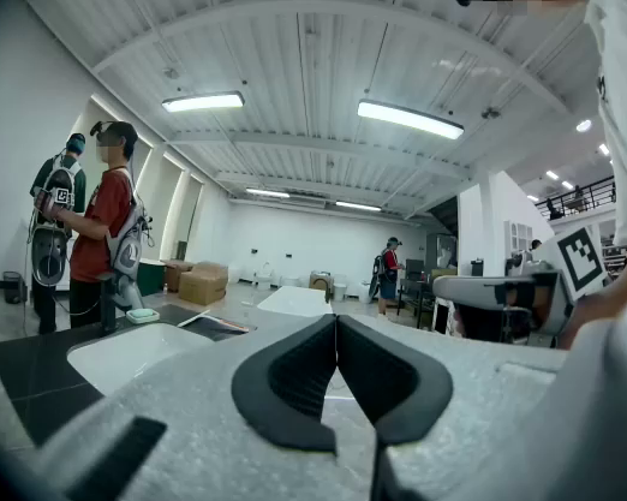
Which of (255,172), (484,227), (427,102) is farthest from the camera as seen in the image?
(255,172)

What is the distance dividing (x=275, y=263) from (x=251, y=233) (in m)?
1.14

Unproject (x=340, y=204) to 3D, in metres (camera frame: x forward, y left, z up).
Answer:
(4.572, -0.698, 1.192)

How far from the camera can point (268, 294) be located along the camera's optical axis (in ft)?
15.00

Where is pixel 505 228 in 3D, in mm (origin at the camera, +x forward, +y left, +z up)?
(1771, -2749, 218)

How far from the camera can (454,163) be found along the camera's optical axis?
231.3 cm

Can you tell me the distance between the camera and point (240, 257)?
5313mm

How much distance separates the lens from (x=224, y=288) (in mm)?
3595

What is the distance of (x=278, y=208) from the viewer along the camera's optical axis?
518.7 centimetres

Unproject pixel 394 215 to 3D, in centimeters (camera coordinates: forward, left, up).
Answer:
(473.6, -229.8, 96.4)

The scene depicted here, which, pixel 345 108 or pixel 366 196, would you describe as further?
pixel 366 196

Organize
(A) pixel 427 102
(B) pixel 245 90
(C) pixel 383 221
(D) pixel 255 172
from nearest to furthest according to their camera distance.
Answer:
1. (A) pixel 427 102
2. (B) pixel 245 90
3. (D) pixel 255 172
4. (C) pixel 383 221

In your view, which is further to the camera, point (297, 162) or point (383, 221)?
point (383, 221)

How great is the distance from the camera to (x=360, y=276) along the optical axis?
5069mm

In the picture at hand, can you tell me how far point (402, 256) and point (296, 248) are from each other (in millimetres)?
3261

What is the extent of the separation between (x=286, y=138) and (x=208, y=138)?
141.2 cm

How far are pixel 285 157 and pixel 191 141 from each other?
177.8 centimetres

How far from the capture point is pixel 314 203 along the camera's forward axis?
4951 millimetres

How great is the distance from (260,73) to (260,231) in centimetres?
417.5

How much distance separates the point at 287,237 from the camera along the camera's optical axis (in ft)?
17.07

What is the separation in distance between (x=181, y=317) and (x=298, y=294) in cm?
179.6

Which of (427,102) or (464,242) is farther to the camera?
(464,242)

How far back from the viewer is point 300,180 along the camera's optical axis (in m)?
4.21
